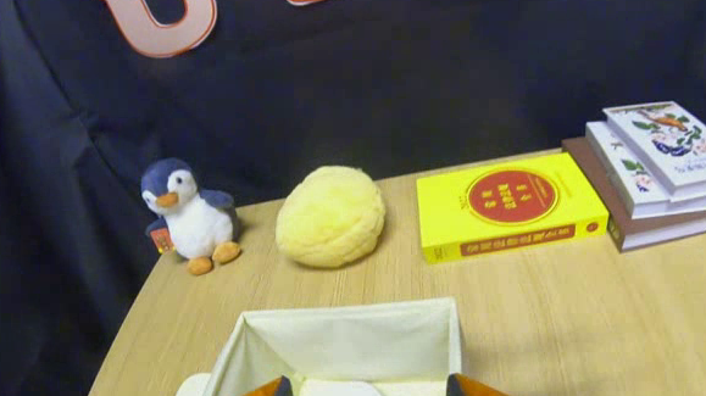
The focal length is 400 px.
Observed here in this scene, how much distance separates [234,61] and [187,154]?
30.7cm

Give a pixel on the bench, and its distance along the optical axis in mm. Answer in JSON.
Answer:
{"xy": [670, 340], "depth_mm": 305}

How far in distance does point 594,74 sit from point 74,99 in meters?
1.204

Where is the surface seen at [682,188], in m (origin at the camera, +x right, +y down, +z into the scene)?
(0.411, -0.022, 0.377)

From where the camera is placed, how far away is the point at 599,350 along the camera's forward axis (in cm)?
33.9

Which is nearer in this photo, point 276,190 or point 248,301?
point 248,301

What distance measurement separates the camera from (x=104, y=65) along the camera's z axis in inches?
30.39

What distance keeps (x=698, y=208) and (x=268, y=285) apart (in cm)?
64.1

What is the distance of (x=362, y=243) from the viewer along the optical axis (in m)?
0.559

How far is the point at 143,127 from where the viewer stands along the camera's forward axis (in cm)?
87.4

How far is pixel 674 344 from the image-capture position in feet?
0.978

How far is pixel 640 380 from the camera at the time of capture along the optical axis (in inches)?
11.22

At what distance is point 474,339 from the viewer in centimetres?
41.3

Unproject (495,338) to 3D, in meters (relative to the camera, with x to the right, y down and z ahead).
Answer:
(0.160, 0.180, 0.404)

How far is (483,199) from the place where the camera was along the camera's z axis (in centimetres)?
56.1

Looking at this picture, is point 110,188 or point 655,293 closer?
point 655,293

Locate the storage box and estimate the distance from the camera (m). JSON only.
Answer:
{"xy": [343, 340], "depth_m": 0.331}

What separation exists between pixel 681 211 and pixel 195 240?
0.754 m

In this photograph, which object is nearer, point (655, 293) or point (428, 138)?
point (655, 293)
